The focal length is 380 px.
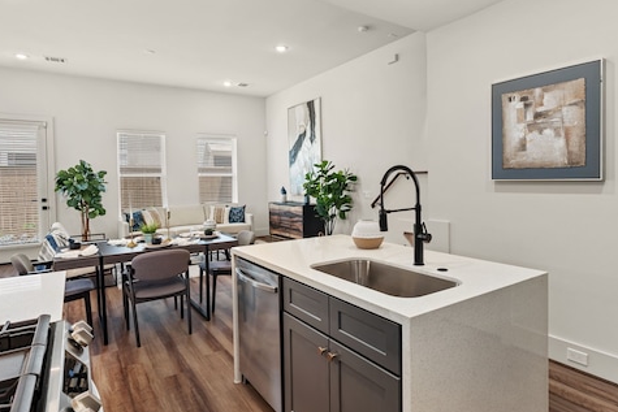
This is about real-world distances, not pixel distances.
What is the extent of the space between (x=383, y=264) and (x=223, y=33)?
359 centimetres

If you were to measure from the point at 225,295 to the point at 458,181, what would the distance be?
295 cm

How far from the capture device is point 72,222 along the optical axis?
260 inches

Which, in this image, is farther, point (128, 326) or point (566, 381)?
point (128, 326)

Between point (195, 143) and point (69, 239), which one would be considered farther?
point (195, 143)

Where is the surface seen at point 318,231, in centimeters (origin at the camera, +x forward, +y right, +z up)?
(637, 17, -43)

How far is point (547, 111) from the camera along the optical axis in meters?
2.58

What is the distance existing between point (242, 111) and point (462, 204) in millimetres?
5763

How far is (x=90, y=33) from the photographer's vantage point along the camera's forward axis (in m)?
4.45

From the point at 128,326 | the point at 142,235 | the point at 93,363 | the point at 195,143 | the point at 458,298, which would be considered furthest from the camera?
the point at 195,143

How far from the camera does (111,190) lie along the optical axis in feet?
22.5

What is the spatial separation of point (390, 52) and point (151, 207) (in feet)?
16.5

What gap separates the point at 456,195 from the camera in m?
3.35

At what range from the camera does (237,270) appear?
247cm

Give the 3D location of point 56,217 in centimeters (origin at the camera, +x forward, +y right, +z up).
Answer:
(651, -412, -18)

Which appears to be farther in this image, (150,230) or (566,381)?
(150,230)

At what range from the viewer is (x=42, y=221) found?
6.45 meters

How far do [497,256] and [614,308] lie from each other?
0.84 m

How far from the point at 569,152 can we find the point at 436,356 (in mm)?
2023

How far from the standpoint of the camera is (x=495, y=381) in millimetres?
1466

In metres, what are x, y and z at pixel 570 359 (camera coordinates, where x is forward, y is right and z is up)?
(2.61, 1.88, -1.10)

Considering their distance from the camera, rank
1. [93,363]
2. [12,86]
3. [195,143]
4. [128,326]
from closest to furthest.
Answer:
[93,363] → [128,326] → [12,86] → [195,143]

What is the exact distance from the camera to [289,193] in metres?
7.38
